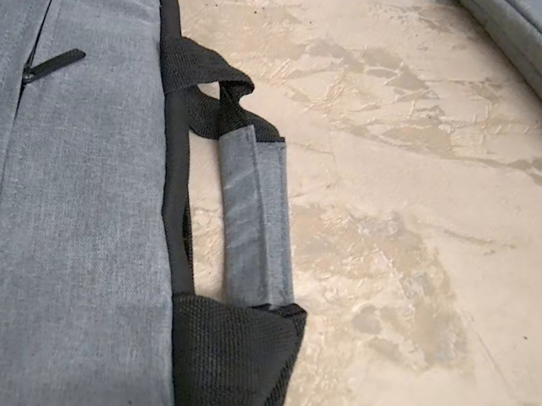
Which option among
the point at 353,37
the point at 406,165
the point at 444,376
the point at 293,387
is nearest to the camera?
the point at 293,387

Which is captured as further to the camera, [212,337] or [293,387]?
[293,387]

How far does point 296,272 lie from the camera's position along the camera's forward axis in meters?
0.218

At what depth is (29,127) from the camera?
0.570 ft

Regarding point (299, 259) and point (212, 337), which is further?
point (299, 259)

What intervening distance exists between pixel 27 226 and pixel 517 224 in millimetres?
247

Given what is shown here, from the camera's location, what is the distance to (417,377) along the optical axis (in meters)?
0.203

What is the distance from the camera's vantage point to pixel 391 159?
0.950ft

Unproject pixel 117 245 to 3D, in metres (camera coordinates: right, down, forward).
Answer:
(-0.056, 0.014, 0.157)

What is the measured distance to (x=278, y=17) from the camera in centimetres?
36.5

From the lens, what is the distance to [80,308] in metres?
0.138

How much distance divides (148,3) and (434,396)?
250 mm

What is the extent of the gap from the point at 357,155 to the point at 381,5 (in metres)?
0.180

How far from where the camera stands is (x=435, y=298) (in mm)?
233

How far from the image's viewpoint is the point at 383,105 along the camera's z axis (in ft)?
1.060

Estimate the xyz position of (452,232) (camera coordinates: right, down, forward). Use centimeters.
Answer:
(8.5, 1.5, 26.4)

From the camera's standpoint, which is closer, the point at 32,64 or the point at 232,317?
the point at 232,317

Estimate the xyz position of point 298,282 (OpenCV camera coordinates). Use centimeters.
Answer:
(1.0, 3.4, 21.5)

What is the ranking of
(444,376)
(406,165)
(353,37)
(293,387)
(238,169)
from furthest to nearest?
1. (353,37)
2. (406,165)
3. (238,169)
4. (444,376)
5. (293,387)

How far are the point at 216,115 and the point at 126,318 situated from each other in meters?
0.142

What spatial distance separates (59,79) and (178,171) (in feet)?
0.239

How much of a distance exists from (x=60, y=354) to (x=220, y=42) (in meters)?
0.250

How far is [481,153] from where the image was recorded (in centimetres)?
31.4
